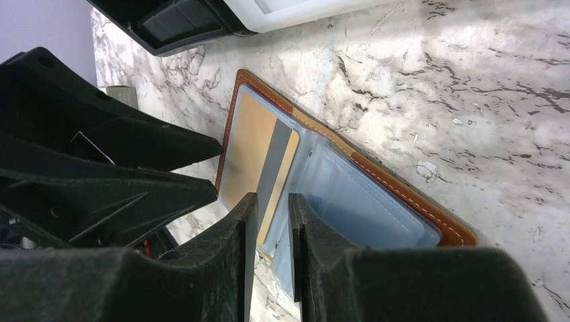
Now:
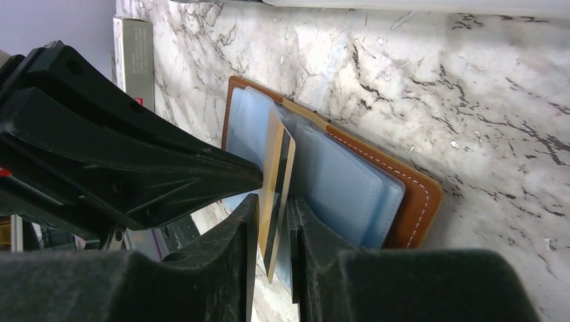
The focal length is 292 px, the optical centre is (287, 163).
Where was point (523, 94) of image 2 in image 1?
[509, 58]
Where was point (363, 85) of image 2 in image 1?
[355, 90]
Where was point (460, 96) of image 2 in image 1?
[450, 76]
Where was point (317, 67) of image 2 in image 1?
[306, 85]
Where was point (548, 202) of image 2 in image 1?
[563, 151]
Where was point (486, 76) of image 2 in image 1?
[470, 51]
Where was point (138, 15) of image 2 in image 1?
[120, 83]
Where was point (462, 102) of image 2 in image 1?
[454, 81]
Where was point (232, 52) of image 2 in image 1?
[219, 93]
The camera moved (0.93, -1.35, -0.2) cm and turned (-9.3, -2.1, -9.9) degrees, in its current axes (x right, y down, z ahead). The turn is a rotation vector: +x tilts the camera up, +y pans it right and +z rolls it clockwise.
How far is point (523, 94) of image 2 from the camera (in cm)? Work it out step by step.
Same point in image 1: (509, 58)
Lens distortion: small
Without the rotation = (509, 58) rotated by (9.3, 2.1, 9.9) degrees = (563, 43)
Parallax in y = 43 − 94 = -51 px
Pixels from centre = 43 − 163 = -120 px
Depth = (focal length × move down − pixels from centre × move ahead) / parallax = (292 × (-1.35) − (-120) × (-0.2)) / (-51) = (-394.2 − 24) / (-51) = -418.2 / (-51) = 8.2 cm
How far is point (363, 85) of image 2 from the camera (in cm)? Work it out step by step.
Same point in image 1: (355, 90)
Lens distortion: small
Without the rotation = (355, 90) rotated by (9.3, 2.1, 9.9) degrees = (387, 51)
Parallax in y = 51 − 85 = -34 px
Pixels from centre = 51 − 163 = -112 px
Depth = (focal length × move down − pixels from centre × move ahead) / parallax = (292 × (-1.35) − (-112) × (-0.2)) / (-34) = (-394.2 − 22.4) / (-34) = -416.6 / (-34) = 12.3 cm
